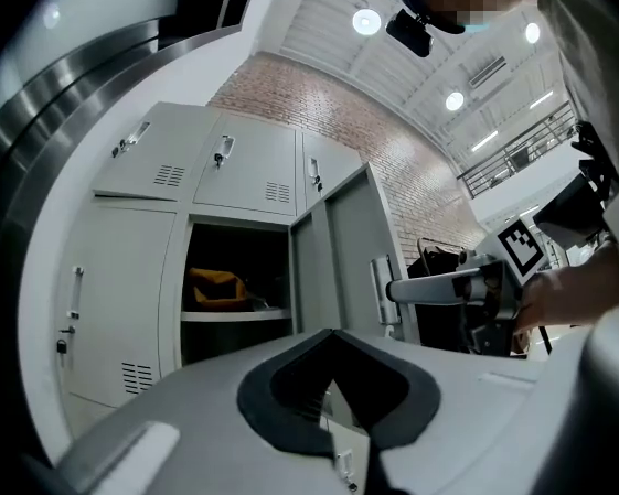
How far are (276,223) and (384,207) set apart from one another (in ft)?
0.91

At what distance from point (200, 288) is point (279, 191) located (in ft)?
1.10

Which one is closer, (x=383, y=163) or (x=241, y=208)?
(x=241, y=208)

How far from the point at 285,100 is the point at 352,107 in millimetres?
1248

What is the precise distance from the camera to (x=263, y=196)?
43.4 cm

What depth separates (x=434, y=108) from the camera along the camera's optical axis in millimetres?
2984

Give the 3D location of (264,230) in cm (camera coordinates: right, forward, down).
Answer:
(-11.8, 42.8, -4.3)

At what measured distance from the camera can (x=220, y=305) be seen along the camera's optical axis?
37.5 centimetres

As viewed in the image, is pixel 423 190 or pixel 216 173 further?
pixel 423 190

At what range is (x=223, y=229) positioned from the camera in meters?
0.40

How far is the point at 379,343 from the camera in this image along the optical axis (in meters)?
0.08

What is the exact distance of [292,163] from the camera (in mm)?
521

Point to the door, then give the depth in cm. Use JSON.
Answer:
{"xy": [347, 243], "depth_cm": 27.8}

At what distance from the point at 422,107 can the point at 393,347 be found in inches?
220.94

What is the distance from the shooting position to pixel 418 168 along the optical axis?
213.1 cm

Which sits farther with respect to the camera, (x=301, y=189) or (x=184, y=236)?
(x=301, y=189)

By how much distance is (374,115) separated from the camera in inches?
90.80

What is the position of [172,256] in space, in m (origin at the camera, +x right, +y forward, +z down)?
(-0.285, 0.299, 0.018)
